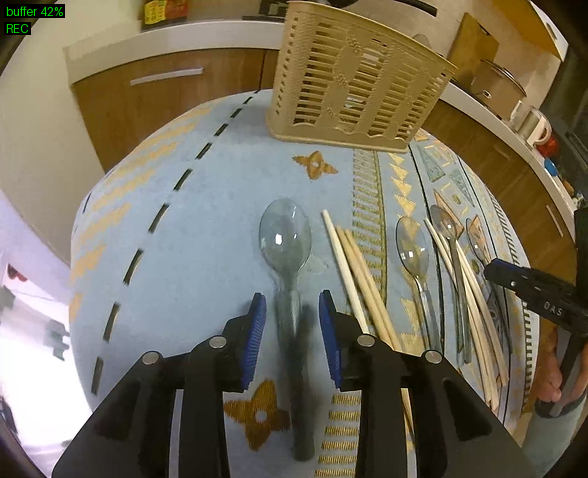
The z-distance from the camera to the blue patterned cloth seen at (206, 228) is 151 mm.
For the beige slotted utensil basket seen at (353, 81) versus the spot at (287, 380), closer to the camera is the spot at (287, 380).
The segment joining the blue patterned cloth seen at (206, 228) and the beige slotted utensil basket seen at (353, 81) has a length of 183 mm.
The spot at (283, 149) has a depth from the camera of 211 mm.
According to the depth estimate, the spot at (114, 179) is 156 mm from the camera.
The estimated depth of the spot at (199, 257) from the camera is 140 mm.
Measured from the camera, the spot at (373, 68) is 152 mm away.
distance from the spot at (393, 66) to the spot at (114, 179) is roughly 283 mm
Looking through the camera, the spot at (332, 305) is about 107 mm away.
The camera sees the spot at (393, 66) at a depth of 148 mm.
